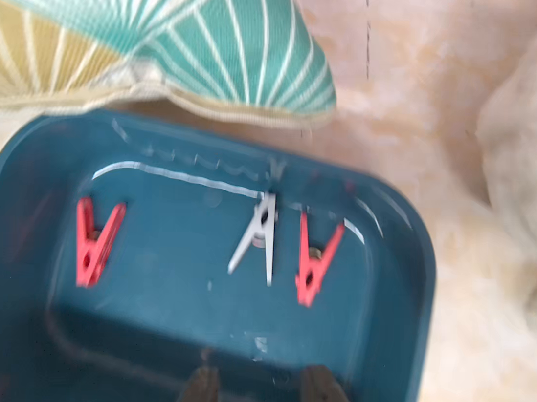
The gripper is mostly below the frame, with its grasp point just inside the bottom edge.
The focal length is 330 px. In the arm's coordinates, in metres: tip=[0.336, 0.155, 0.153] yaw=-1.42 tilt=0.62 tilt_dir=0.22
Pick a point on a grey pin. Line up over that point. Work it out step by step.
Grey pin: pixel (258, 239)
Spot straight below the gripper: (267, 318)
Error right in the image ≈ -0.006 m
Error up in the image ≈ 0.051 m
Image right, in the arm's axes = (cos(yaw), sin(yaw)) = (cos(-1.42), sin(-1.42)) = (0.150, -0.989)
Image up, in the arm's axes = (-sin(yaw), cos(yaw)) = (0.989, 0.150)
Move = error right × image right + error up × image up = -0.006 × (0.150, -0.989) + 0.051 × (0.989, 0.150) = (0.050, 0.014) m
Goal = tip + move = (0.336, 0.155) + (0.050, 0.014) = (0.386, 0.169) m
Distance to move = √(0.050² + 0.014²) = 0.052 m
Lined up already (within 0.02 m)? 0.052 ≥ 0.02, so no
